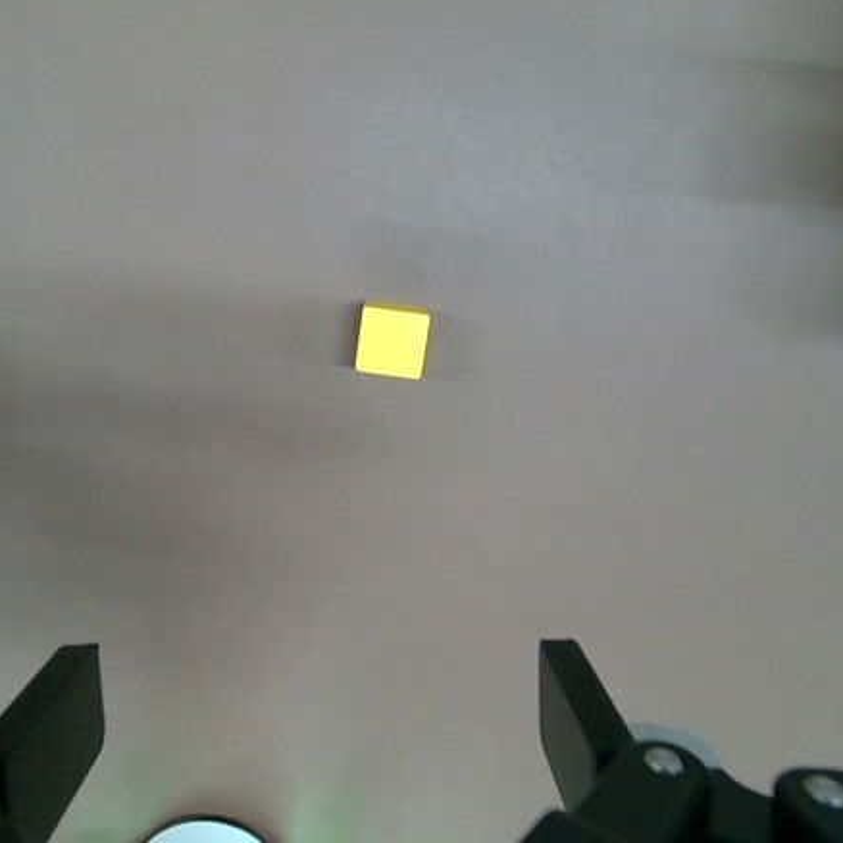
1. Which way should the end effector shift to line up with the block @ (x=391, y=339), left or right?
right
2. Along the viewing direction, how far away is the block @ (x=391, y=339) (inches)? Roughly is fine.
22 inches
